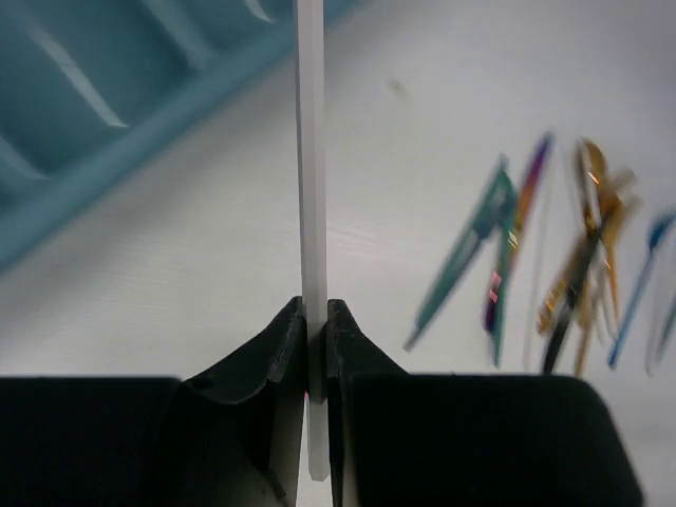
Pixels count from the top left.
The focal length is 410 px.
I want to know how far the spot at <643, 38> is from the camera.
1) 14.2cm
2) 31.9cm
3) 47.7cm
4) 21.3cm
3
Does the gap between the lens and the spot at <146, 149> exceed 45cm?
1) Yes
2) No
2
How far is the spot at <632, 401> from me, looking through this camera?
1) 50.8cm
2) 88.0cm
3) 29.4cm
1
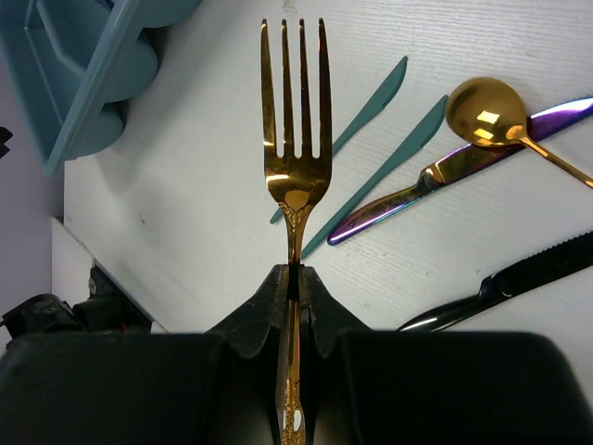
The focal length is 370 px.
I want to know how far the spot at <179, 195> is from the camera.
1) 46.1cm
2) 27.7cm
1
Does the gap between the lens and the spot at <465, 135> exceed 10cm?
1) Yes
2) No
1
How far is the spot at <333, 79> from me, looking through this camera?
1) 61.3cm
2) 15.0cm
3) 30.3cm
3
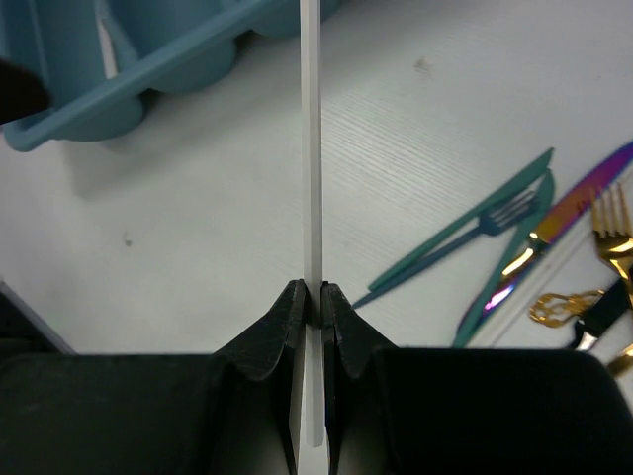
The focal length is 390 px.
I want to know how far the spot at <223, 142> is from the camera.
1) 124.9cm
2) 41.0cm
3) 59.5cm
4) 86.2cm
2
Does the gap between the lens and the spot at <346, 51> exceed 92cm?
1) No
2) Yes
1
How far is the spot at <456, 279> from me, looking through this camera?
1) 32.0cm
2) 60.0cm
1
